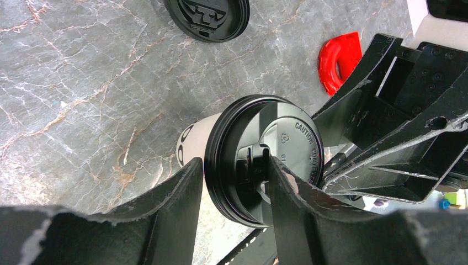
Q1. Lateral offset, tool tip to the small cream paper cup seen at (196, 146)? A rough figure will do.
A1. Close to 3 cm left.

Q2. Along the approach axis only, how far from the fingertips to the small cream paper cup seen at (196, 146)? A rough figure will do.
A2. About 2 cm.

